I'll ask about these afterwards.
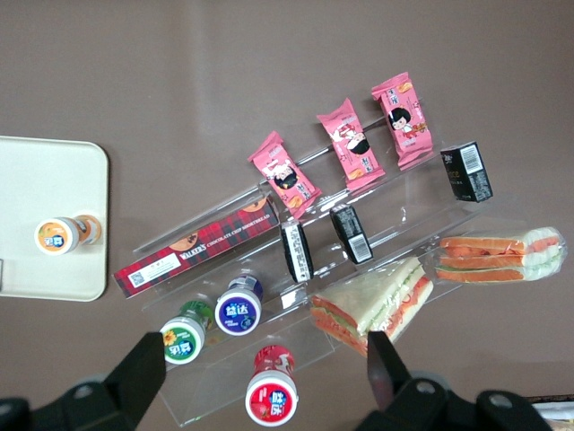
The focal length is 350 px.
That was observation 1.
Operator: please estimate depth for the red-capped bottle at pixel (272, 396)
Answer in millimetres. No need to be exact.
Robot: 365
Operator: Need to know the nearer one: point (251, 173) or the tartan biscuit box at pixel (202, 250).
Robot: tartan biscuit box at pixel (202, 250)
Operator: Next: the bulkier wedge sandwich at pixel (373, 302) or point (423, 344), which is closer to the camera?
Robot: bulkier wedge sandwich at pixel (373, 302)
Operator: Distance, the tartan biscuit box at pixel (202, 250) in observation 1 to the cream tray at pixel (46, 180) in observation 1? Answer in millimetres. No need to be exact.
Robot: 317
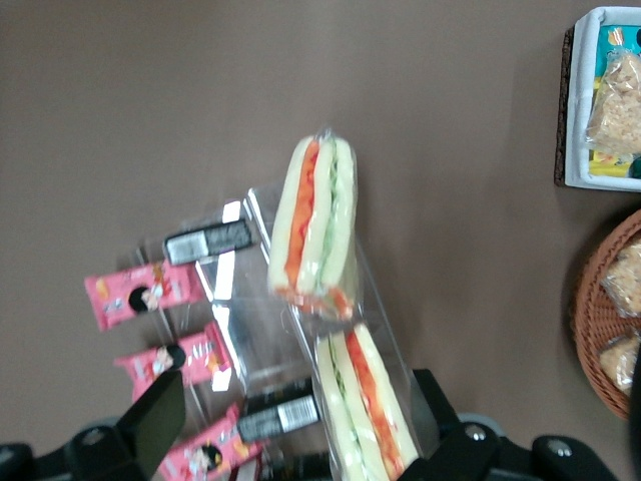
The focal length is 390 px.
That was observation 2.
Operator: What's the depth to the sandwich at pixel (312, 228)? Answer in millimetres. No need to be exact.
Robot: 258
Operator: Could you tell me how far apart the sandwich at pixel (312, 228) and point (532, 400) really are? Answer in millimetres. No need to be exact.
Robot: 431
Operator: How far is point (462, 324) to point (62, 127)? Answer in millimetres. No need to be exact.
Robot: 555
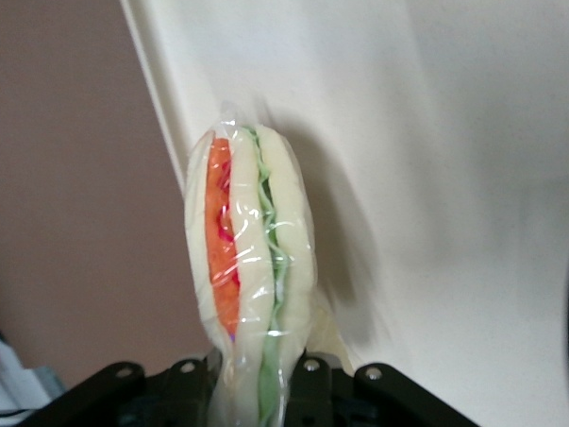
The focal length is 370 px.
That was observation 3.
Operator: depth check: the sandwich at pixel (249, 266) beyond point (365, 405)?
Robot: Yes.
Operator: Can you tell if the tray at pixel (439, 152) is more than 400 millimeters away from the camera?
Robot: No.
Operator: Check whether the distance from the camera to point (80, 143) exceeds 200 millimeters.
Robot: Yes.
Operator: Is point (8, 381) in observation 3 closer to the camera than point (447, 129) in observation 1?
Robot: Yes.
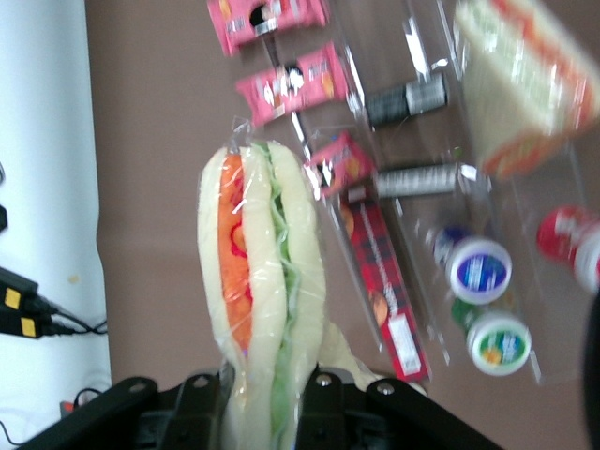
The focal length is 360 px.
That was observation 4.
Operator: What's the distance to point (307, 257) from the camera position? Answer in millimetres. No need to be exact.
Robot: 138
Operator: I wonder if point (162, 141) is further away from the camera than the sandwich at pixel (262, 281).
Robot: Yes.
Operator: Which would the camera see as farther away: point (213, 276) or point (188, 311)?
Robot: point (188, 311)
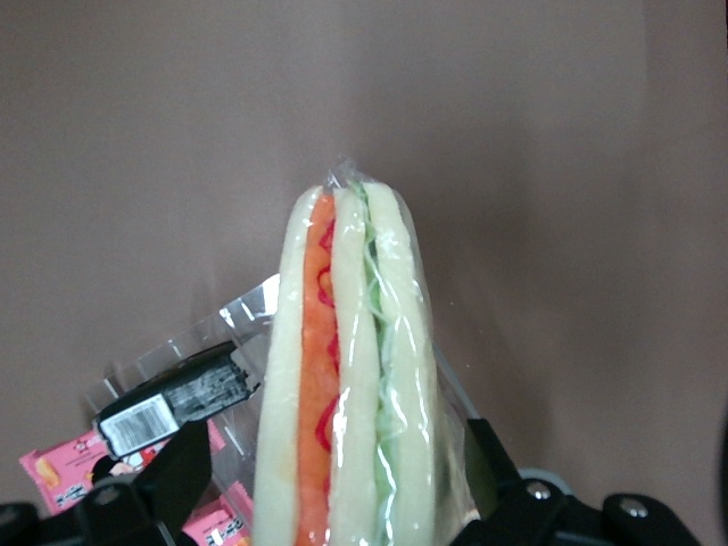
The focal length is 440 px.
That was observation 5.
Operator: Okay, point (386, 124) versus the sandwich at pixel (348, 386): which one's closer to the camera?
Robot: sandwich at pixel (348, 386)
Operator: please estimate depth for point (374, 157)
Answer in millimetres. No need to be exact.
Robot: 345
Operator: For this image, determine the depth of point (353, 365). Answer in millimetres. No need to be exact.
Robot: 137
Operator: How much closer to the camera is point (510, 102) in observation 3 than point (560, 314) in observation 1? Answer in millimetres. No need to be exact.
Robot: 439
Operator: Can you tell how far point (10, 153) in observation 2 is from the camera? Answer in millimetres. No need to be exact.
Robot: 464
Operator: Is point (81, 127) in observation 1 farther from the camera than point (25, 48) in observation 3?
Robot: Yes.
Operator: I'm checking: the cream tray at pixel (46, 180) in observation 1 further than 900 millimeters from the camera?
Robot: No.
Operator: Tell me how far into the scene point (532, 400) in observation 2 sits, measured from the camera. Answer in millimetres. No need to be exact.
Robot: 502
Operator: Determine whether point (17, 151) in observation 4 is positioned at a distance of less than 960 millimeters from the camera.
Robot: Yes.
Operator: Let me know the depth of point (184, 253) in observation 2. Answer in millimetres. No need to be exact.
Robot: 336
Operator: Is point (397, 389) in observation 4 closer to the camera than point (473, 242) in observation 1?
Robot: Yes.
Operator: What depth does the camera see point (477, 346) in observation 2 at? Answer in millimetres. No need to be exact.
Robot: 497
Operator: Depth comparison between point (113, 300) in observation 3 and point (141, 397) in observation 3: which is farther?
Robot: point (113, 300) in observation 3
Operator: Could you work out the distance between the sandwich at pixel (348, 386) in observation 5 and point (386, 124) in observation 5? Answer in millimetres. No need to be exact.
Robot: 258
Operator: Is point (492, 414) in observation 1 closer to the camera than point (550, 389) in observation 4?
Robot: Yes.
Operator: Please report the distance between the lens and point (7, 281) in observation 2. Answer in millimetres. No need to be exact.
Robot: 467
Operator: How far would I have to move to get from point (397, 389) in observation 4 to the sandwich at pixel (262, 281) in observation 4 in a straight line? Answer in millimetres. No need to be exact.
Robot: 57
